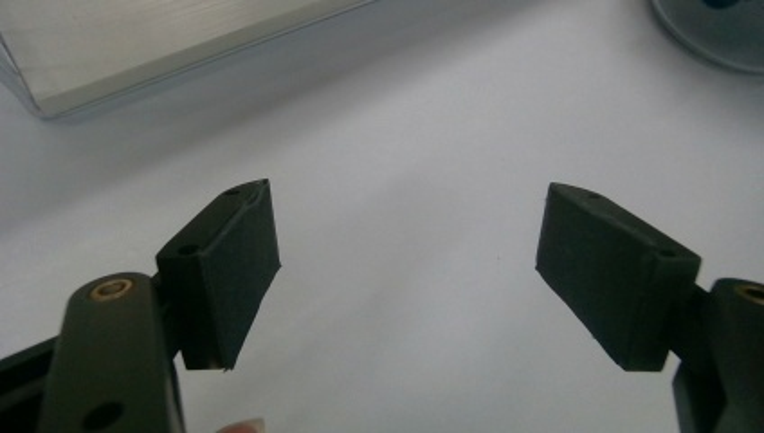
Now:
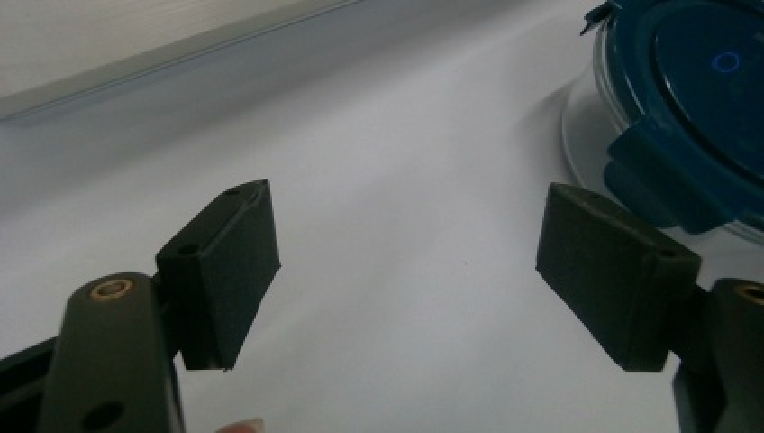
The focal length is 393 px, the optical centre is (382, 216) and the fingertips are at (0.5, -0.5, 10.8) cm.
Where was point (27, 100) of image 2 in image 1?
[74, 98]
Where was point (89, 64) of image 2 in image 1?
[129, 63]
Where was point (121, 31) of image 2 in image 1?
[159, 31]
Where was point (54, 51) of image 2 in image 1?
[99, 51]
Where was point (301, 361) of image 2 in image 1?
[311, 360]
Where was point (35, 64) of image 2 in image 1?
[82, 63]
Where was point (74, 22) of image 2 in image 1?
[118, 23]
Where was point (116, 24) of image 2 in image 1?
[155, 24]
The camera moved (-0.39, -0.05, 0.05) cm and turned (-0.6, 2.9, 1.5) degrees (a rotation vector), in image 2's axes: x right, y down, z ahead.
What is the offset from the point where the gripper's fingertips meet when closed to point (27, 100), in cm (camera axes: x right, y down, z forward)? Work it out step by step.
Same point in image 1: (74, 98)
Lens distortion: small
With the camera's turn undone = (74, 98) rotated by (0.6, -2.9, -1.5) degrees = (36, 97)
Parallax in x = 36 - 27 = 9 px, too small to triangulate
Depth: about 16.6 cm
Right of the camera = (x - centre x) * depth / focal length = (27 - 382) * 16.6 / 393 = -15.0 cm
Down from the camera = (y - centre y) * depth / focal length = (100 - 216) * 16.6 / 393 = -4.9 cm
Offset = (right, down, depth) - fingertips = (-15.0, -4.9, 16.6) - (0.5, -0.5, 10.8) = (-15.5, -4.4, 5.8) cm
Between the fingers? no
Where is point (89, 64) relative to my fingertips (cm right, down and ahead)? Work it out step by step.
Same point in image 1: (129, 63)
Lens distortion: small
With the camera's turn undone = (129, 63) rotated by (0.6, -2.9, -1.5) degrees = (95, 60)
Parallax in x = 95 - 89 = 6 px, too small to triangulate
Depth: about 17.4 cm
Right of the camera: about -13.2 cm
Down from the camera: about -6.9 cm
Offset = (right, down, depth) - fingertips = (-13.2, -6.9, 17.4) - (0.5, -0.5, 10.8) = (-13.7, -6.4, 6.6) cm
Between the fingers? no
